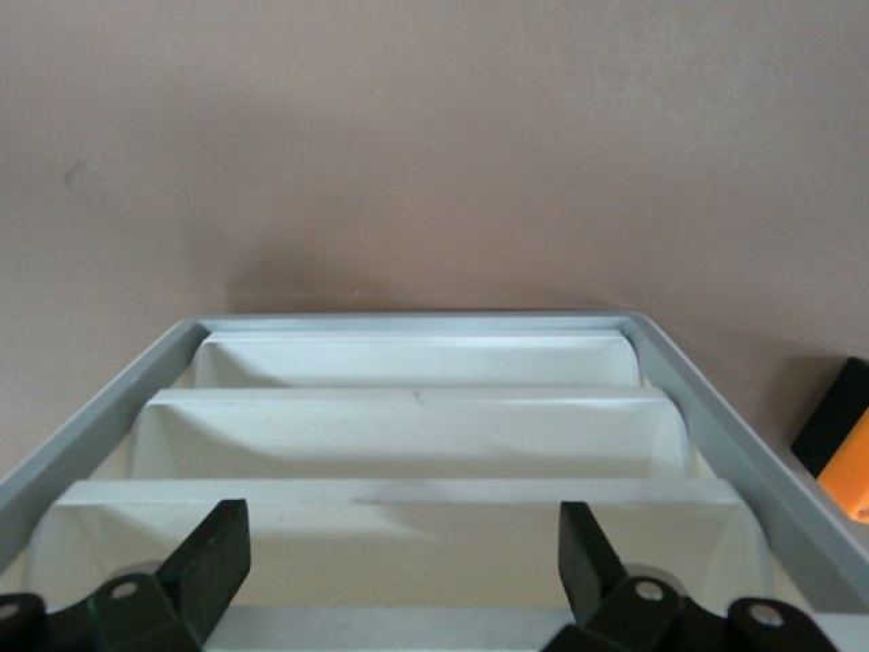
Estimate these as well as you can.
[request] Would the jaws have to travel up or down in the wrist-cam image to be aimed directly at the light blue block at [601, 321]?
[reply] The camera can't see the light blue block from here.
[request] Point to any drawer, then give the depth in mm.
[reply] [406, 537], 192 millimeters
